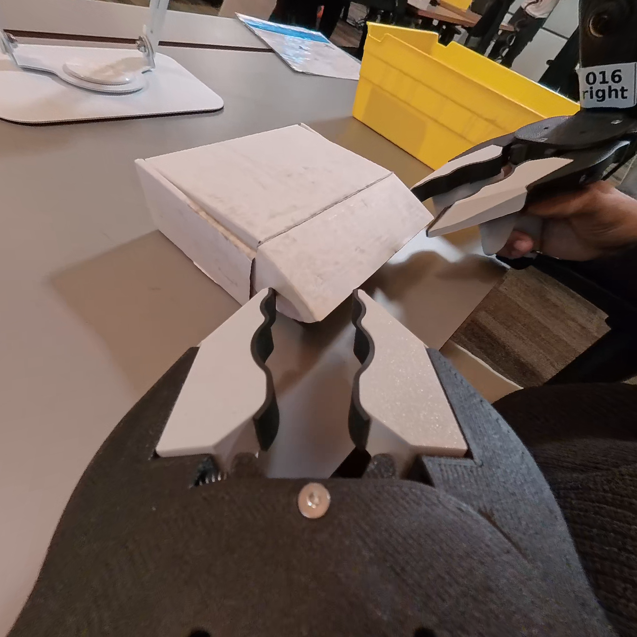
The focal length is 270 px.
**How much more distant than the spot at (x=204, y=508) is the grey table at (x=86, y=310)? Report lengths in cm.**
11.2

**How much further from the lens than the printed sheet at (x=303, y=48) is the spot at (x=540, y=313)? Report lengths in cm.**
89.2

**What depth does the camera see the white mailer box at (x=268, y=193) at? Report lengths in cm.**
16.7

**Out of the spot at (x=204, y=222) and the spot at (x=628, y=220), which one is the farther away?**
spot at (x=628, y=220)

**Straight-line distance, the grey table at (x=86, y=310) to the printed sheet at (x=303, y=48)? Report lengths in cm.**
72.2

